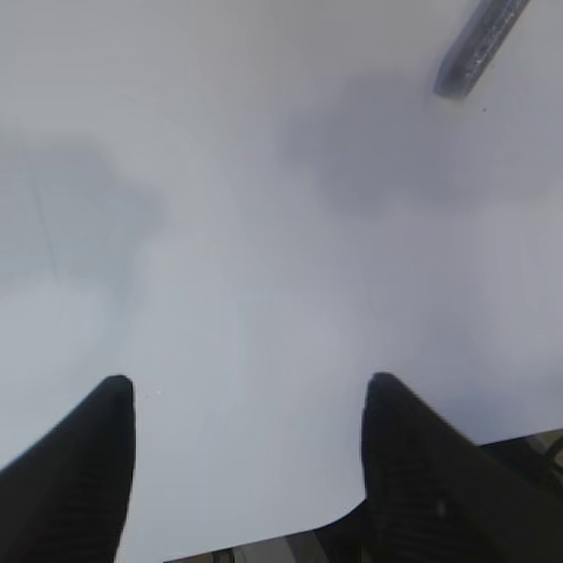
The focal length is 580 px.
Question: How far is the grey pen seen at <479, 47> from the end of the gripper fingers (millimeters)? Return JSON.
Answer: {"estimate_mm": 233}

